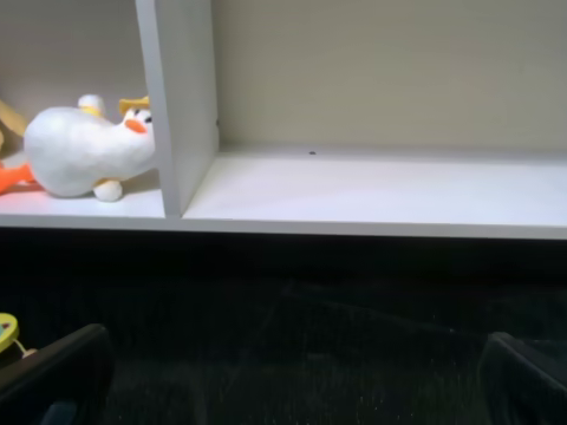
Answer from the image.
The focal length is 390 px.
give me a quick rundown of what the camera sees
A pale shelf unit with a vertical divider runs across the top, with a plush toy lying in the left compartment and the right one looking basically empty. Below it is a dark surface, with part of a yellow object at the left edge. Dark gripper fingers poke in at both bottom corners.
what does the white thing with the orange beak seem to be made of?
soft plush fabric, probably stuffed
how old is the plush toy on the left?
Can't tell its age from a photo.
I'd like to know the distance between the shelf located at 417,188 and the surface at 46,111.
334 millimetres
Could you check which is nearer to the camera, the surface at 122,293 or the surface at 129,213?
the surface at 129,213
